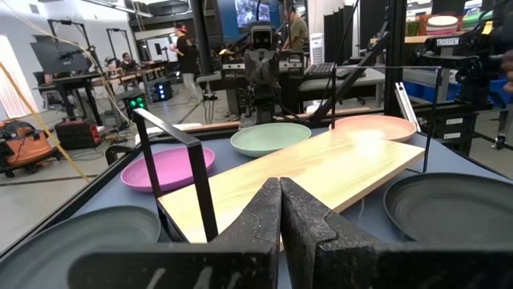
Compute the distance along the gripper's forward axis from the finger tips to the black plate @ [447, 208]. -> roughly 20.7 centimeters
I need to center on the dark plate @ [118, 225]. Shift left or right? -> left
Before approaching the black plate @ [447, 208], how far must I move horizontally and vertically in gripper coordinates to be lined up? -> 24.9 centimeters to the right, then 14.4 centimeters down
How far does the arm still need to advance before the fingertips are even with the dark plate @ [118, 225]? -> roughly 23.1 centimeters
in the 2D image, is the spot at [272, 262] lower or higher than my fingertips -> lower
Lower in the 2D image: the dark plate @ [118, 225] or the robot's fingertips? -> the dark plate @ [118, 225]
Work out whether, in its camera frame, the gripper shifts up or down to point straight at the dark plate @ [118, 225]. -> down
